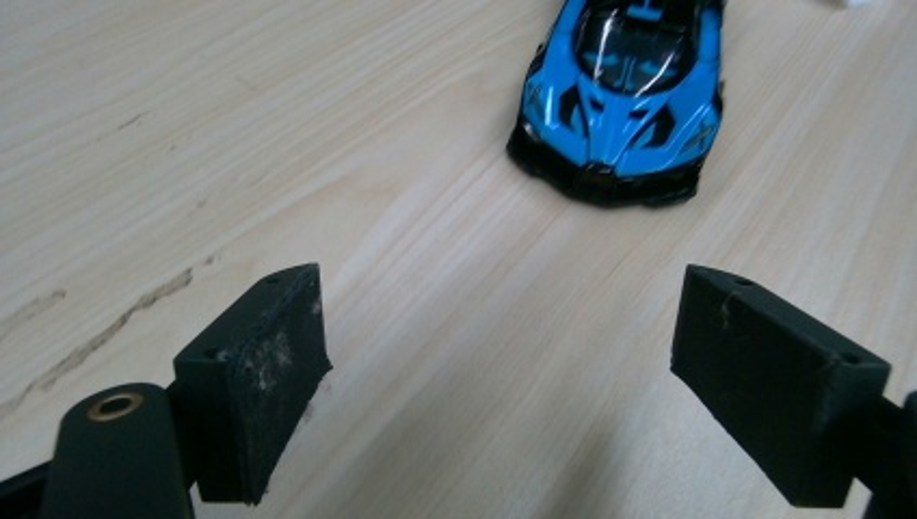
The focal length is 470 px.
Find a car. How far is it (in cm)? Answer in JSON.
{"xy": [619, 117], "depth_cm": 15.8}
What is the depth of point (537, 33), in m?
0.221
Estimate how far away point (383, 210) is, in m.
0.162
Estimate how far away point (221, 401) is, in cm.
6.3
